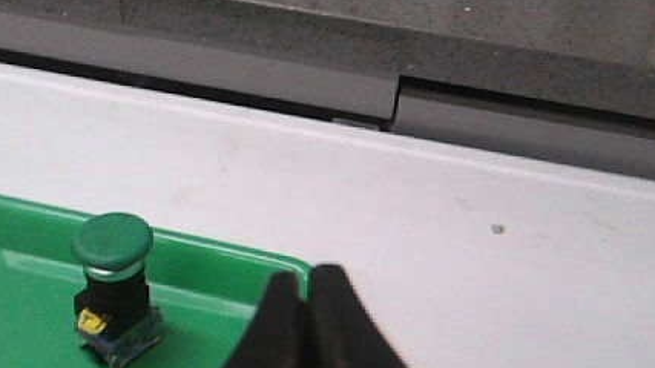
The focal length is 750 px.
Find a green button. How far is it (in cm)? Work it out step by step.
Location: (111, 241)
Edge pixels: (74, 243), (152, 243)
Size in pixels = 152 − 74 = 78 px
Real size ≈ 3.7 cm
Depth = focal length × real size / size in pixels = 750 × 3.7 / 78 = 35.6 cm
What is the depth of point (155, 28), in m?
0.59
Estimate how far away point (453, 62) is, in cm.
55.4
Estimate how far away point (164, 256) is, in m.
0.45
